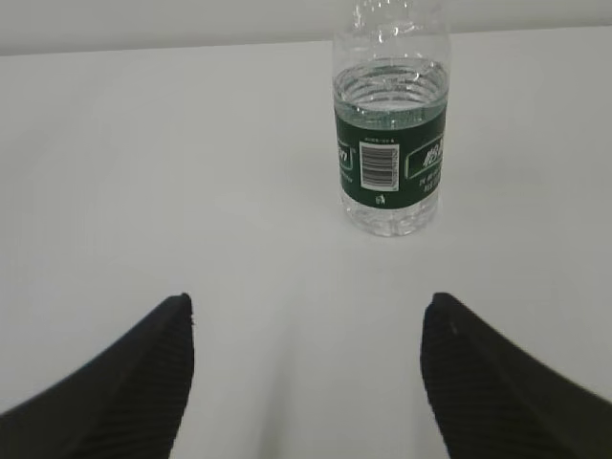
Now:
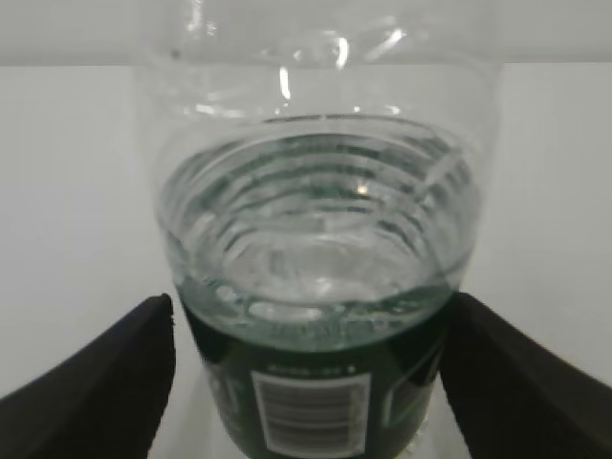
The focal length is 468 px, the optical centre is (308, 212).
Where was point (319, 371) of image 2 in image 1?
[382, 140]
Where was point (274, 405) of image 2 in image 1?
[365, 160]
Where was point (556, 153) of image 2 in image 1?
[530, 94]
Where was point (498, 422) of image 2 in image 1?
on the gripper
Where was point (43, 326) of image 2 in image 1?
[236, 177]
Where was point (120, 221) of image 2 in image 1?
[263, 133]
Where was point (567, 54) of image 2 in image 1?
[561, 29]
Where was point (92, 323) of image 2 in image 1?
[260, 176]
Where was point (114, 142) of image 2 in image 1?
[248, 92]
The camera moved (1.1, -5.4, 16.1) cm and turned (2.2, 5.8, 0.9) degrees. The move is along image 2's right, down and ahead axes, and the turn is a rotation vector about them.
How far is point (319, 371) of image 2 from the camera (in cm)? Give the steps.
In image 1: (382, 140)
Lens distortion: small
With the camera's turn undone = (382, 140) rotated by (-2.2, -5.8, -0.9) degrees = (333, 158)
Parallax in y = 158 - 371 = -213 px
Pixels from centre = 158 - 212 = -54 px
Depth = (focal length × move down - pixels from centre × move ahead) / parallax = (468 × (-5.4) - (-54) × 16.1) / (-213) = (-2527.2 - (-869.4)) / (-213) = -1657.8 / (-213) = 7.8 cm
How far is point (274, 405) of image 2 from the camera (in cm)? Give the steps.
In image 1: (365, 160)
Lens distortion: small
With the camera's turn undone = (365, 160) rotated by (-2.2, -5.8, -0.9) degrees = (317, 178)
Parallax in y = 178 - 405 = -227 px
Pixels from centre = 178 - 212 = -34 px
Depth = (focal length × move down - pixels from centre × move ahead) / parallax = (468 × (-5.4) - (-34) × 16.1) / (-227) = (-2527.2 - (-547.4)) / (-227) = -1979.8 / (-227) = 8.7 cm
